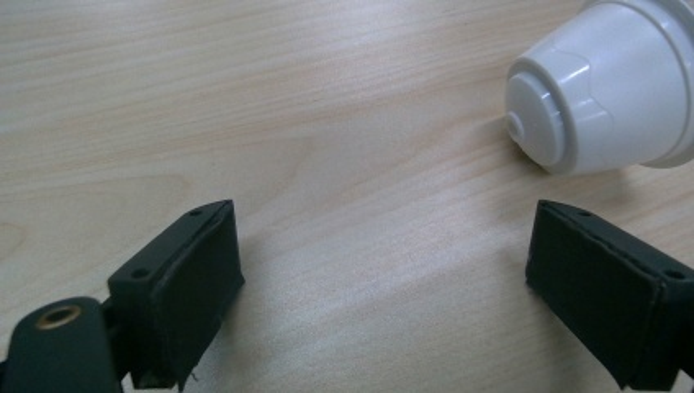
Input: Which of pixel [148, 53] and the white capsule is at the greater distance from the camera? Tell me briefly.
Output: Of pixel [148, 53] and the white capsule, the more distant from the viewpoint is pixel [148, 53].
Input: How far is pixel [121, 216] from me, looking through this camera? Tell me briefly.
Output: Seen from the camera, pixel [121, 216] lies at a depth of 121 millimeters.
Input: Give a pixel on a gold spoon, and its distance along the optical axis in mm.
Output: I don't see the gold spoon anywhere in the frame.
